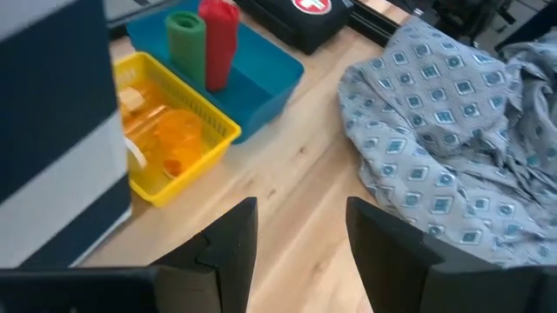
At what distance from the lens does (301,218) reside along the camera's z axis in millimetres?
313

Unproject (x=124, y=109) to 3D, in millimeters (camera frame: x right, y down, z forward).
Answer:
(-160, -51, 287)

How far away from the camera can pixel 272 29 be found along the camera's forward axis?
1.548 ft

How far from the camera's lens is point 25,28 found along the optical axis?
0.080m

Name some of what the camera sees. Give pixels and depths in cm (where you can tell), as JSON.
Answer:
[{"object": "red roll", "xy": [220, 39], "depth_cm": 31.8}, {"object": "red-and-white cross", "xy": [312, 4]}, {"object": "green roll", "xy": [185, 36], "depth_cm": 28.1}]

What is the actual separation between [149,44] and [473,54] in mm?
386

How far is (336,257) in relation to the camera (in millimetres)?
298

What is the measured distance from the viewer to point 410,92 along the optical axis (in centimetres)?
36.0

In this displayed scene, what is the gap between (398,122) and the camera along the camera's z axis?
350mm

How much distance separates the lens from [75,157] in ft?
0.451

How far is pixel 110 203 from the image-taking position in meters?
0.206

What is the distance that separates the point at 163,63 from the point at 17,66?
24.8cm

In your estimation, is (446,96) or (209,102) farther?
(446,96)

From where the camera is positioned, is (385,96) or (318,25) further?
(318,25)

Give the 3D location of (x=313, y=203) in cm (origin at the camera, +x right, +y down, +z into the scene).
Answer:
(3.9, 5.1, 32.7)

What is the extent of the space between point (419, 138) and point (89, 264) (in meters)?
0.385

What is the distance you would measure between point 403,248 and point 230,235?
0.043m

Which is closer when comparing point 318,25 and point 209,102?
point 209,102
